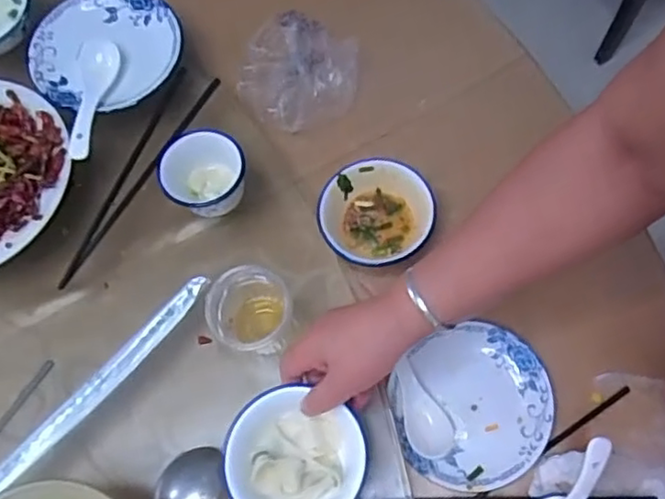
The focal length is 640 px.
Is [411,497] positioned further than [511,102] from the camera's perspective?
No

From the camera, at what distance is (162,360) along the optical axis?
0.618 meters

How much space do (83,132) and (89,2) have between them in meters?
0.168

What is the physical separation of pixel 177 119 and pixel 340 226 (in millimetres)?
210

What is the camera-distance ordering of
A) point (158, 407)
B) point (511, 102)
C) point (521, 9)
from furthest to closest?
point (521, 9) → point (511, 102) → point (158, 407)

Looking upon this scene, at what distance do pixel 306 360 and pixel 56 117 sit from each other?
372mm

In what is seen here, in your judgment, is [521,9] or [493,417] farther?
[521,9]

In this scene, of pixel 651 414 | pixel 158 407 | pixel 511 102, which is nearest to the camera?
pixel 651 414

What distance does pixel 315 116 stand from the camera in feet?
2.301

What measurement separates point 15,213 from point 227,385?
0.841 feet

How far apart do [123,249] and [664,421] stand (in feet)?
1.795

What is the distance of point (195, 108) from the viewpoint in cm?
70.8

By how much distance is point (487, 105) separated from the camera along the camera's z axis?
2.265 ft

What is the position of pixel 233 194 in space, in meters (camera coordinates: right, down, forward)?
(-0.091, -0.051, 0.612)

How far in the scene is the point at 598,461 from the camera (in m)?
0.471

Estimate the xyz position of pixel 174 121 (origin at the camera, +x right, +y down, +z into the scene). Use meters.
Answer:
(-0.165, -0.135, 0.706)

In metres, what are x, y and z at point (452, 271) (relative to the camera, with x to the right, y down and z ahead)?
(0.087, 0.016, 0.459)

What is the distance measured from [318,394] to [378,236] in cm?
20.1

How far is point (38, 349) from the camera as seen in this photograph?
0.662m

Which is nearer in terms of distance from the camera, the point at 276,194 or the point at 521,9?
the point at 276,194

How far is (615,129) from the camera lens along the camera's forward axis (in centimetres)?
38.2

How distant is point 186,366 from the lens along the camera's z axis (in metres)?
0.620

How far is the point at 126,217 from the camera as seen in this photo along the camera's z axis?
0.669 metres
